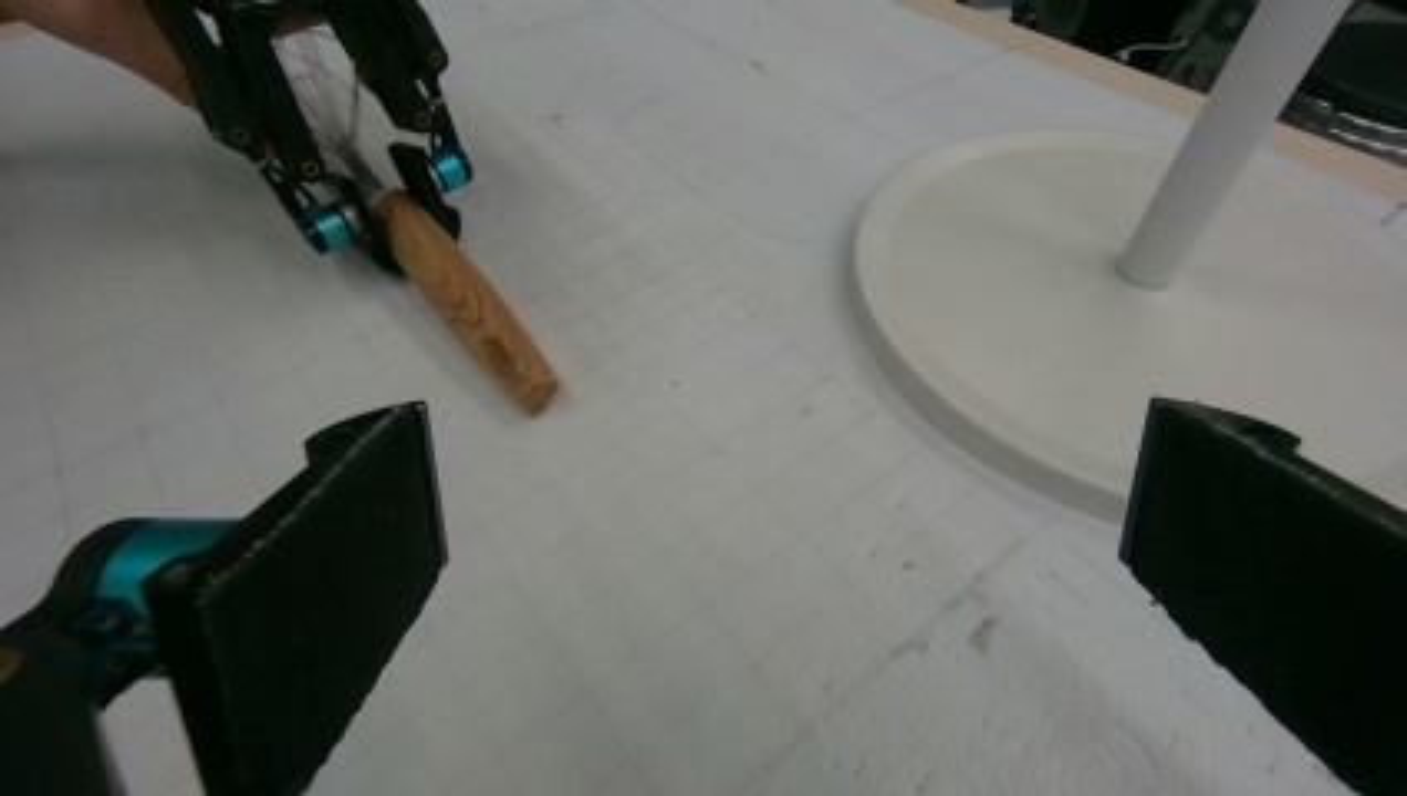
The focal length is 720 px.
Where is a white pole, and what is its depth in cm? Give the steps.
Location: (1209, 174)
Edge pixels: (1202, 116), (1253, 149)
Span in pixels = sqrt((1253 - 1202)^2 + (149 - 116)^2) = 61 px
Actual span ≈ 1.7 cm
Distance from the camera = focal length * actual span / span in pixels = 720 * 1.7 / 61 = 20.1 cm
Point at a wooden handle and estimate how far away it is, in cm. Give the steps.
Location: (482, 323)
Edge pixels: (442, 319), (489, 282)
Span in pixels = sqrt((489 - 442)^2 + (319 - 282)^2) = 60 px
Actual span ≈ 2.0 cm
Distance from the camera = focal length * actual span / span in pixels = 720 * 2.0 / 60 = 24.0 cm
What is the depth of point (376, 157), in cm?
34.0
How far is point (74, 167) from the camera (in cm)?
34.0
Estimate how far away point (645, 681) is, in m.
0.175
